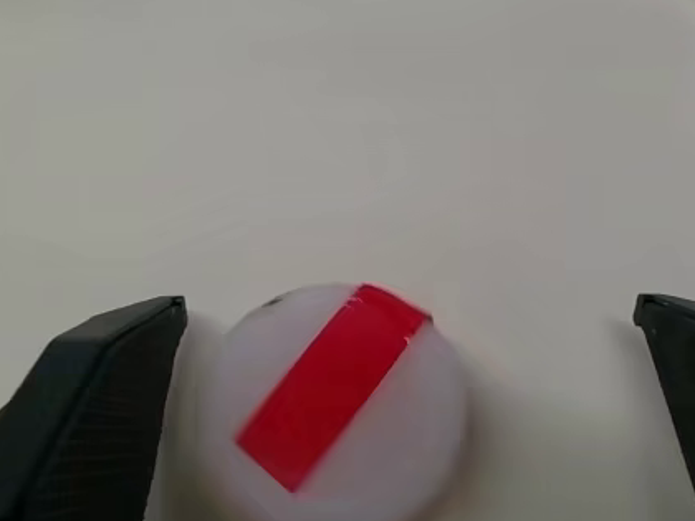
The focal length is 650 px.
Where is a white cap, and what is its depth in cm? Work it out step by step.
Pixel: (341, 417)
Opposite edges: (219, 354), (451, 477)
Size in pixels = sqrt((451 - 219)^2 + (477 - 354)^2) = 263 px
Actual size ≈ 3.5 cm
Distance from the camera = focal length * actual size / size in pixels = 650 * 3.5 / 263 = 8.7 cm
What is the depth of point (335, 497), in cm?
8.1
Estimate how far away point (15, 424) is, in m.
0.062
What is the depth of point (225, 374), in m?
0.088
